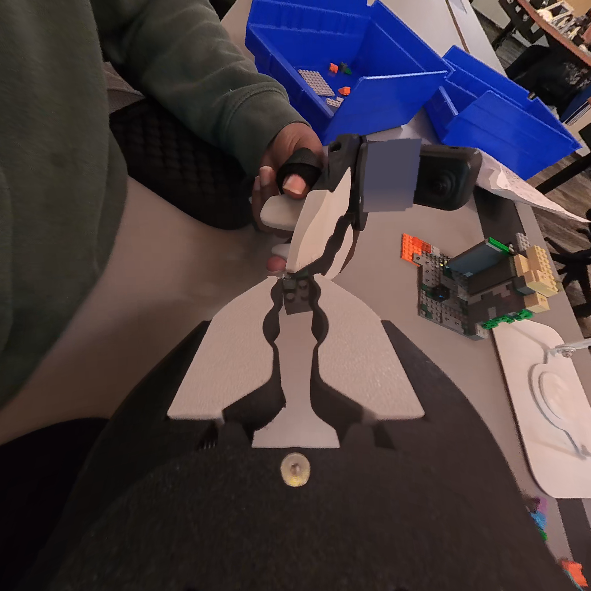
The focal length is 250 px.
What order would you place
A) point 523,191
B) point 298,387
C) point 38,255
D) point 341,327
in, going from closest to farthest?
1. point 341,327
2. point 38,255
3. point 298,387
4. point 523,191

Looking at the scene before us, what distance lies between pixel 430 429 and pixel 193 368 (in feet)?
0.218

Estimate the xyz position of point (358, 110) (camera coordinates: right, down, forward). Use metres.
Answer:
(0.091, -0.268, 0.358)

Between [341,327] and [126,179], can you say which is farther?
[126,179]

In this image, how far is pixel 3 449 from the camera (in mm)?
144

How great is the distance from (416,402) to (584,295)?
266.0cm

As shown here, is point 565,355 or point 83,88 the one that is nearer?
point 83,88

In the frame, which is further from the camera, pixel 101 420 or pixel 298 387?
pixel 298 387

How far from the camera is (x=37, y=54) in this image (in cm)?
15.0

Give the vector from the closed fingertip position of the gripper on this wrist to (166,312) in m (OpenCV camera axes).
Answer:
(-0.114, 0.023, 0.074)

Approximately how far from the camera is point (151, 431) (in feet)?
0.196

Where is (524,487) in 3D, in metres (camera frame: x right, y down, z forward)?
(0.255, 0.213, 0.275)

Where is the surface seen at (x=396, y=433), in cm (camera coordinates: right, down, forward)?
(2.4, 3.3, 5.9)

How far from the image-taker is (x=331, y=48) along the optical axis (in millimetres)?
480

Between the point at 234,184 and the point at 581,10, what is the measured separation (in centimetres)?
361.9

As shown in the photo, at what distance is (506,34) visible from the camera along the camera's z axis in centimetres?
259.5

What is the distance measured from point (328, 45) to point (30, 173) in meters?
0.559

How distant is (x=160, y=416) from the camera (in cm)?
6.3

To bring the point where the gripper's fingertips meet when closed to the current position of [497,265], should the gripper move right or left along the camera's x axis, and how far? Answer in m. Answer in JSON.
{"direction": "right", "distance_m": 0.274}

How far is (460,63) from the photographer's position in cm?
56.7

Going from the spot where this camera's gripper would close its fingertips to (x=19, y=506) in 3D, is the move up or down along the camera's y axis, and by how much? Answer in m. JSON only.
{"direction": "down", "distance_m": 0.123}

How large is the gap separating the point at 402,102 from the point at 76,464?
1.955ft

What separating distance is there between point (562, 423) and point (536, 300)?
0.612 feet

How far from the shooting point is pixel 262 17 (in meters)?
0.370

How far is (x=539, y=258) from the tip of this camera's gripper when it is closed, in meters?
0.325

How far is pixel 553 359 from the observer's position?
0.374 m

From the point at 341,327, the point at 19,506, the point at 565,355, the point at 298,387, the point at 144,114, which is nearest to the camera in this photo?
the point at 341,327
